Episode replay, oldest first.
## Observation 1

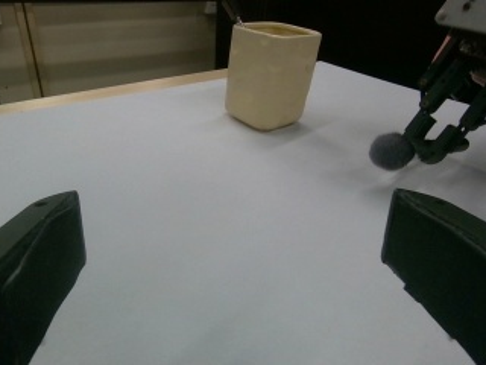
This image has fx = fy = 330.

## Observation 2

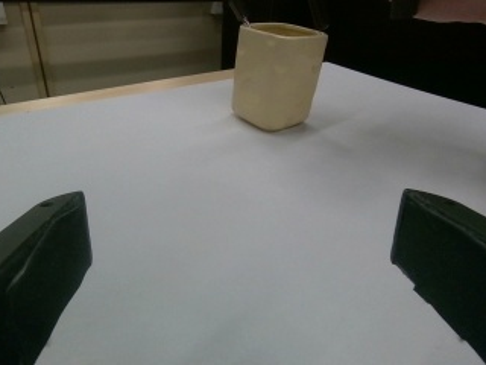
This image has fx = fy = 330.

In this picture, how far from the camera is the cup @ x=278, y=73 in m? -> approximately 0.353 m
